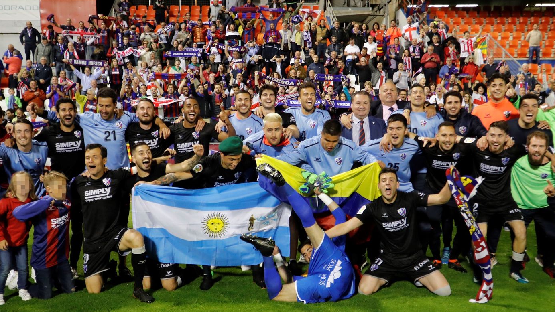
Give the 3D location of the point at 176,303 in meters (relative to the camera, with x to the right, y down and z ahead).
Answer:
(-1.14, 1.67, 5.57)

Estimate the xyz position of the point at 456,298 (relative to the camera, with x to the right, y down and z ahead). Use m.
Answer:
(2.03, 1.62, 5.69)

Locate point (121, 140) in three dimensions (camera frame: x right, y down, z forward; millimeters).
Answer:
(-2240, -216, 7087)

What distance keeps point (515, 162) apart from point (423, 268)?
208 cm

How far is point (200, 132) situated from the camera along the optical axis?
7.16 m

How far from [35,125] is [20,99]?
9.63 m

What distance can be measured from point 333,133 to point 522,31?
2326 centimetres

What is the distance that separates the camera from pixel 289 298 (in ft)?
18.2

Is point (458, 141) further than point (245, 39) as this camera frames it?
No

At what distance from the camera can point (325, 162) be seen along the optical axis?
6.49 meters

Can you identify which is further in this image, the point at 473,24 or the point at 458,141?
the point at 473,24

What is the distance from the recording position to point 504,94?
307 inches

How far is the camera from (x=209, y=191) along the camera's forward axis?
633 cm

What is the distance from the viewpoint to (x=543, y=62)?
22347 mm

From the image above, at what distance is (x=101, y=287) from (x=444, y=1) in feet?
92.8

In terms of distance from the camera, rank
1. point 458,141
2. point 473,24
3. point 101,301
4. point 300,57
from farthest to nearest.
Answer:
point 473,24, point 300,57, point 458,141, point 101,301

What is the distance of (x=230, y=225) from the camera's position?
20.5 feet

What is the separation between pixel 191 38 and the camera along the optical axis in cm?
2070

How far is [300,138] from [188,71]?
1038 centimetres

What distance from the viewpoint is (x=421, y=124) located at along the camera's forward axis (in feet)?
24.2

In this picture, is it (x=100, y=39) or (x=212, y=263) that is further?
(x=100, y=39)

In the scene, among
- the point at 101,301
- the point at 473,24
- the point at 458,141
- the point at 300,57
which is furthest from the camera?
the point at 473,24

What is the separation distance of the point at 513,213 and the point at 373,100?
3.49 metres
